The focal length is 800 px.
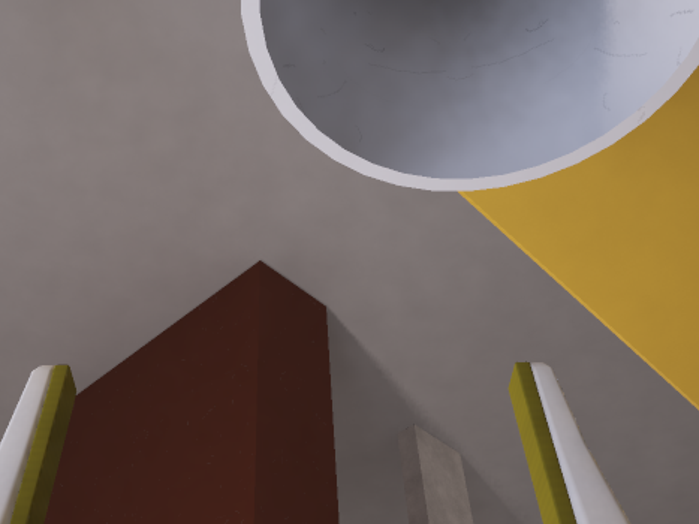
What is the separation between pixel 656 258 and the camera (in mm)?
291

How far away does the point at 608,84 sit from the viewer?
15.2cm

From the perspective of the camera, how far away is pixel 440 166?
15.5 centimetres

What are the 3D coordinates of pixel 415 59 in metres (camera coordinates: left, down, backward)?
(-0.014, -0.044, -0.174)

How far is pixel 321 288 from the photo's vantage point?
5.359ft

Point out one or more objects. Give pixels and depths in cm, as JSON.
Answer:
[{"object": "cup", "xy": [485, 11], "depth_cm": 18.1}]

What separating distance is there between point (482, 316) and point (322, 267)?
374mm

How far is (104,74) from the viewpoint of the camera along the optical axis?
125.4cm

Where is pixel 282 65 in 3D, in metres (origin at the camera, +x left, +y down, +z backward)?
(0.012, -0.034, -0.138)

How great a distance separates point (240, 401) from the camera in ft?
4.455

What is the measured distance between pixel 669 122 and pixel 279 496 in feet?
3.595

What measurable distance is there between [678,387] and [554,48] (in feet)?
0.741

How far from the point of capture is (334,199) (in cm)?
147.2

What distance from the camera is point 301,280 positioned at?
1.615 metres
